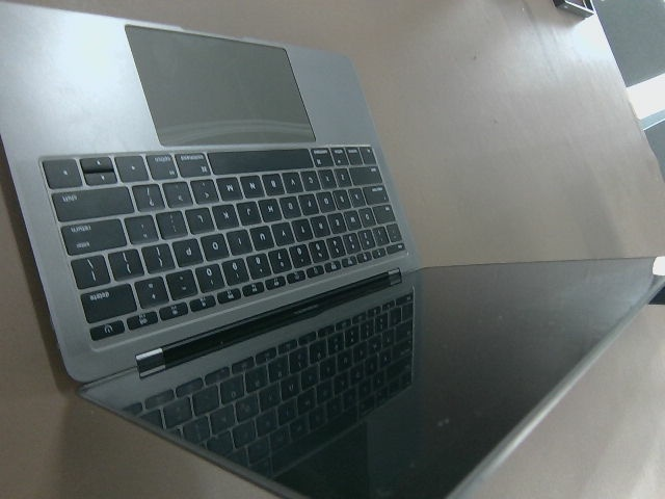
**In this picture, how far from the camera is the spot at pixel (100, 246) in centimetres?**
26.5

**In this picture, how far from the camera is the spot at pixel (143, 109) in centimetres?**
30.5

**In this picture, how far from the camera is the spot at pixel (317, 154) in centimetres?**
39.6

**In this picture, how far from the camera is the spot at pixel (110, 404) in centimetres?**
21.0

**In this picture, how far from the camera is the spot at pixel (316, 373) in centimetres?**
21.9

**In this picture, how far from the camera is the spot at pixel (254, 22) in centimetres?**
40.3

